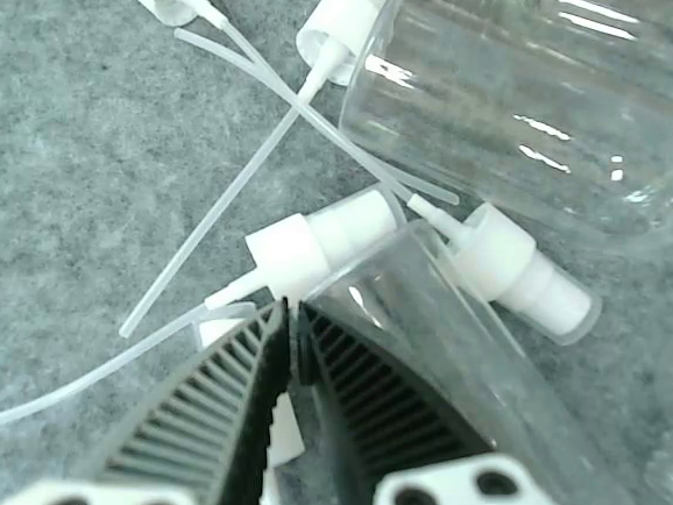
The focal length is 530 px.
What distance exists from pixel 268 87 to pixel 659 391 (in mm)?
134

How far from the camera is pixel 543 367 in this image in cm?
14.1

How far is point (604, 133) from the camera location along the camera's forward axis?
0.135m

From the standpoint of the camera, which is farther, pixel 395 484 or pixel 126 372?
pixel 126 372

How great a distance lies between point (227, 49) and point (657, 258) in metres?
0.131

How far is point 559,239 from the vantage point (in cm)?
14.4

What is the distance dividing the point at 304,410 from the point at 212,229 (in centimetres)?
5.4

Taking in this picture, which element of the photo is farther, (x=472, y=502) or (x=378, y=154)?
(x=378, y=154)

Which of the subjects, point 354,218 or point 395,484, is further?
point 354,218

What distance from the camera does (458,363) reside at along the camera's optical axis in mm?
130

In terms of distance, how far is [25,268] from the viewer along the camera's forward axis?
141mm

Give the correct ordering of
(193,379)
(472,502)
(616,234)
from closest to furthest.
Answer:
(472,502) → (193,379) → (616,234)

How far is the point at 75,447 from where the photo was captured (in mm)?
135

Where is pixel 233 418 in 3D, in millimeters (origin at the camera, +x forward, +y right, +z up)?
(92, -18, -29)

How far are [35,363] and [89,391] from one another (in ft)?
0.054

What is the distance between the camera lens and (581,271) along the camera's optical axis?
14.3 cm

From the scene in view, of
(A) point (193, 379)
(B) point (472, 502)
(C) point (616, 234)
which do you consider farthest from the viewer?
(C) point (616, 234)

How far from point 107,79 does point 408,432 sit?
0.125m

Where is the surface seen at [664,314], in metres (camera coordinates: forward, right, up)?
(0.142, 0.088, -0.017)

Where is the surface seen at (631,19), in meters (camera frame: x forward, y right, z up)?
(0.140, 0.078, 0.062)

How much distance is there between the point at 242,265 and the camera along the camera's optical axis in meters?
0.143

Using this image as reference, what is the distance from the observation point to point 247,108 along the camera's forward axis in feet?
0.488

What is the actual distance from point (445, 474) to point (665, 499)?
0.097 metres
